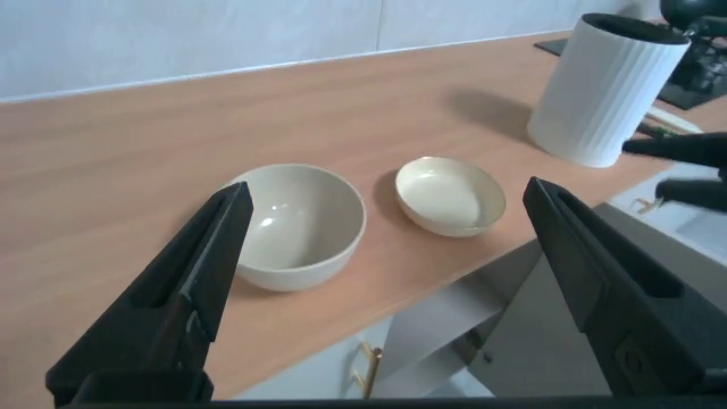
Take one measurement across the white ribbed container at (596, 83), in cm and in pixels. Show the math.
Real size ≈ 13.0 cm
Opposite edges: (558, 65), (648, 109)
Size in the image = √((648 − 558)² + (109 − 65)²) = 100 px
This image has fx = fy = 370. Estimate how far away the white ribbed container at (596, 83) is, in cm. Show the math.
Depth = focal length × real size / size in the image = 370 × 13.0 / 100 = 48.1 cm
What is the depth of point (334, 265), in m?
0.303
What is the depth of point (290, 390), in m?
0.370
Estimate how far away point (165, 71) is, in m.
0.610
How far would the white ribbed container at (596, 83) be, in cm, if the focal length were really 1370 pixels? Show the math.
Depth = focal length × real size / size in the image = 1370 × 13.0 / 100 = 178.1 cm
